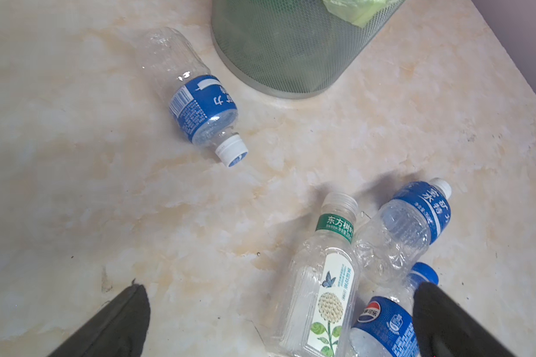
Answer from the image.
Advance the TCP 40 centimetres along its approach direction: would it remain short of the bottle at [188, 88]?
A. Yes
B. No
B
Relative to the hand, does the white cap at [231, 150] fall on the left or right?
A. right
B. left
B
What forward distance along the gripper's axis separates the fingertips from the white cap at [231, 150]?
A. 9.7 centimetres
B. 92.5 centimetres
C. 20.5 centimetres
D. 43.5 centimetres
C
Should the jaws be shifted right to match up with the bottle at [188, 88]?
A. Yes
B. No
B
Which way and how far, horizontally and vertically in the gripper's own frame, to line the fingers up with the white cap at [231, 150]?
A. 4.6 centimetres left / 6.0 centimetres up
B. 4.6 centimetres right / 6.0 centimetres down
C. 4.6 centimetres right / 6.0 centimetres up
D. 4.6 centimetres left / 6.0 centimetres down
D
